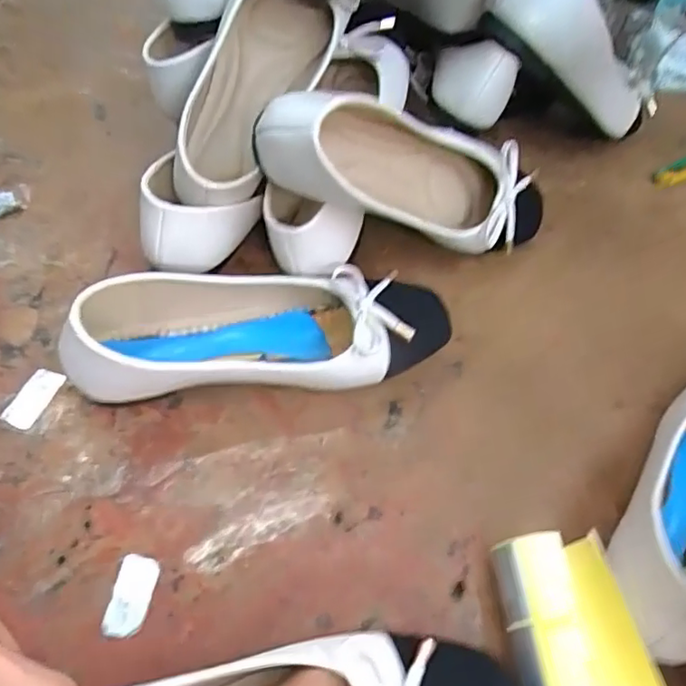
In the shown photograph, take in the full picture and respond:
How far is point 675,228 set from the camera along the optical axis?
0.53 metres

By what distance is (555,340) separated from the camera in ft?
1.46

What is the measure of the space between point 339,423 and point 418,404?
0.06 metres

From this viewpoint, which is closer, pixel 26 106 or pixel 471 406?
pixel 471 406

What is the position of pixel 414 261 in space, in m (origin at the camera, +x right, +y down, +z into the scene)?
(0.056, -0.065, 0.473)

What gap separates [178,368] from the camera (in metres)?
0.35

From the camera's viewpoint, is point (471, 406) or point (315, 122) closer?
point (315, 122)

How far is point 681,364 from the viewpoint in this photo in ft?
1.43

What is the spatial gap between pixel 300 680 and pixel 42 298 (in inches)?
12.82

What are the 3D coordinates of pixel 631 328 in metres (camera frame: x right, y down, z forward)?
(0.221, -0.011, 0.456)

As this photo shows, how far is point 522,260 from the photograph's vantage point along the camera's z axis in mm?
493

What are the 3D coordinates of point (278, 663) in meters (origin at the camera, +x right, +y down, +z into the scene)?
(-0.030, 0.149, 0.277)

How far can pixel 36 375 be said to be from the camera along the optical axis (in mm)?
396

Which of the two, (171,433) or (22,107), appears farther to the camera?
(22,107)

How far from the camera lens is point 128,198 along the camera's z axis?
51.1cm

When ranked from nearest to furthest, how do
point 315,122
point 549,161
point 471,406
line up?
point 315,122
point 471,406
point 549,161

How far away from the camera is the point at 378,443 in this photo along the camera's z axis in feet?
1.28

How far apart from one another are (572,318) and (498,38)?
219 mm

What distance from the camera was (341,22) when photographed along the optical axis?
0.45 meters

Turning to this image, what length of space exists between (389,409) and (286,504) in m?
0.10

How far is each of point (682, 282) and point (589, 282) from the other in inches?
3.02

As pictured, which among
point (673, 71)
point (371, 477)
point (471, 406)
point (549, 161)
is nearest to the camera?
point (371, 477)

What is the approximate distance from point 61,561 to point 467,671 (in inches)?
8.77
